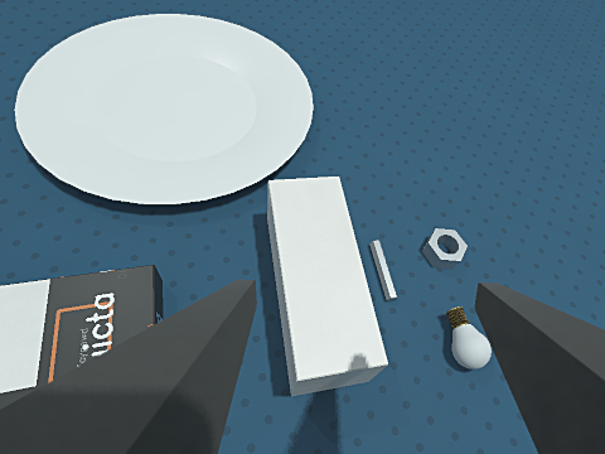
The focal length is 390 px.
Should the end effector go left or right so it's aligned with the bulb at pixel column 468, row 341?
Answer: Right.
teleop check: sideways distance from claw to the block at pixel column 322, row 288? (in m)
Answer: 0.017 m to the left.
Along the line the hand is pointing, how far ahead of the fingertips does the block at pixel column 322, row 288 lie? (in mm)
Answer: 80 mm.
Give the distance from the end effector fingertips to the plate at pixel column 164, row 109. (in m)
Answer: 0.273 m.
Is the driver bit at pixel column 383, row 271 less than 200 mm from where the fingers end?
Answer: Yep.
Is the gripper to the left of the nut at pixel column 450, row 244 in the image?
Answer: Yep.
